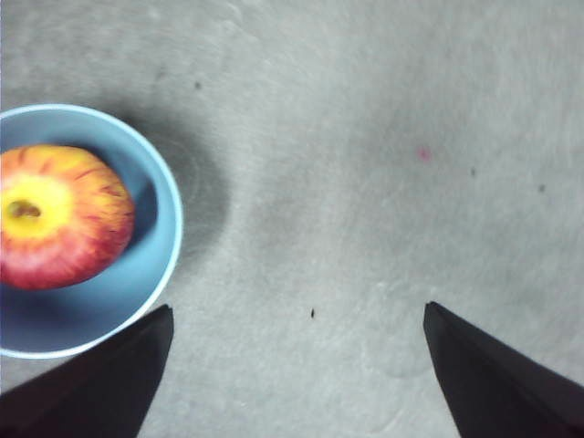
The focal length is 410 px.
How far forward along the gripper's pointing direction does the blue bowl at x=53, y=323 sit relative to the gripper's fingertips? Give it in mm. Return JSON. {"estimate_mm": 72}
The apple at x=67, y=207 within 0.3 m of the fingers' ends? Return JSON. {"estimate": true}
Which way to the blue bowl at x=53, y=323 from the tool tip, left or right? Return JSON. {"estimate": "left"}
